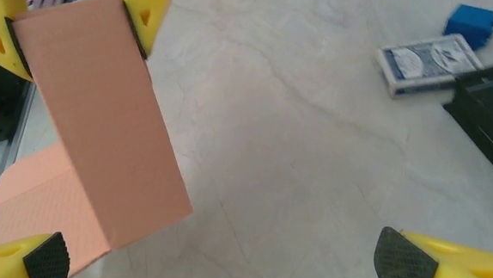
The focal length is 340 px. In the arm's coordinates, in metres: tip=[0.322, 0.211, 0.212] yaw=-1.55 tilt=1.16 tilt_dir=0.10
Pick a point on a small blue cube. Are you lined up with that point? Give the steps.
Small blue cube: pixel (471, 22)
Where the gripper would land if lowered vertically: below the picture
Gap right in the picture ≈ 0.247 m
Gap up in the picture ≈ 0.282 m
Picture right, in the arm's axes = (cos(yaw), sin(yaw)) = (cos(-1.55), sin(-1.55)) = (0.021, -1.000)
Picture up, in the arm's axes = (-sin(yaw), cos(yaw)) = (1.000, 0.021)
Move = gap right * picture right + gap up * picture up = 0.247 * (0.021, -1.000) + 0.282 * (1.000, 0.021) = (0.287, -0.241) m
Target = tip + move = (0.322, 0.211) + (0.287, -0.241) = (0.609, -0.030) m
Length of the move = sqrt(0.287^2 + (-0.241)^2) = 0.375 m
Lined up (within 0.02 m)? 0.375 >= 0.02, so no
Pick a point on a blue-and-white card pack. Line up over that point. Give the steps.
Blue-and-white card pack: pixel (428, 64)
Where the gripper would land if lowered vertically: below the picture
Gap right in the picture ≈ 0.192 m
Gap up in the picture ≈ 0.243 m
Picture right, in the arm's axes = (cos(yaw), sin(yaw)) = (cos(-1.55), sin(-1.55)) = (0.021, -1.000)
Picture up, in the arm's axes = (-sin(yaw), cos(yaw)) = (1.000, 0.021)
Move = gap right * picture right + gap up * picture up = 0.192 * (0.021, -1.000) + 0.243 * (1.000, 0.021) = (0.247, -0.187) m
Target = tip + move = (0.322, 0.211) + (0.247, -0.187) = (0.569, 0.024) m
Length of the move = sqrt(0.247^2 + (-0.187)^2) = 0.310 m
Already lined up (within 0.02 m)? 0.310 >= 0.02, so no
